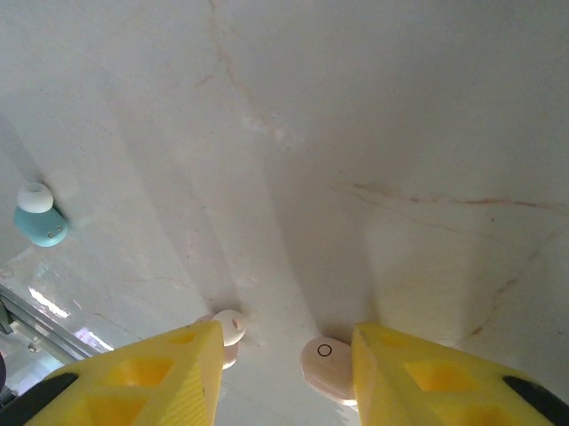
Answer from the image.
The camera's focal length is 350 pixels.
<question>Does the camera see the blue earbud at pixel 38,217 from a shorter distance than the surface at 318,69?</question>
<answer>Nope</answer>
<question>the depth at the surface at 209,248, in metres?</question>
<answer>0.110 metres</answer>
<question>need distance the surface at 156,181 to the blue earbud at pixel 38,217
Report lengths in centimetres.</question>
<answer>7.1 centimetres</answer>
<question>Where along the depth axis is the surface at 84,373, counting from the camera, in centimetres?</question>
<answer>6.4 centimetres</answer>
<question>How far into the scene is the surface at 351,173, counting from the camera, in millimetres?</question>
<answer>71 millimetres</answer>
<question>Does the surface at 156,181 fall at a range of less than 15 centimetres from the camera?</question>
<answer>Yep</answer>
